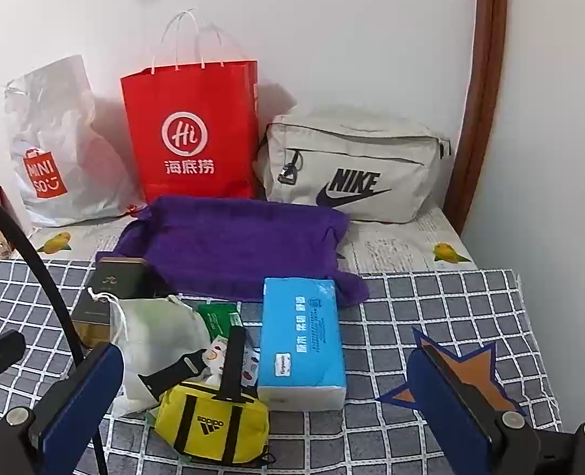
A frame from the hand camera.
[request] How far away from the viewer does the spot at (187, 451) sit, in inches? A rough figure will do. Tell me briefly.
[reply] In this image, the depth of the spot at (187, 451) is roughly 10 inches.
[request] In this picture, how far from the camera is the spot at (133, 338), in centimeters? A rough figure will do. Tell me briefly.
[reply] In camera coordinates, the spot at (133, 338) has a depth of 29 centimeters.
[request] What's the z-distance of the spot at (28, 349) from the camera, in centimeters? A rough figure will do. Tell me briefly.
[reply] The spot at (28, 349) has a depth from the camera of 34 centimeters.
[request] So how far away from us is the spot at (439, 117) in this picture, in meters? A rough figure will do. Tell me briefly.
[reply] Measured from the camera, the spot at (439, 117) is 0.70 meters away.
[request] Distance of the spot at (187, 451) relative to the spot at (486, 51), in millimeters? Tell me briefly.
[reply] The spot at (486, 51) and the spot at (187, 451) are 871 millimeters apart.
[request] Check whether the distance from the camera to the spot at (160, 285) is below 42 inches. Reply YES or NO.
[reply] YES.
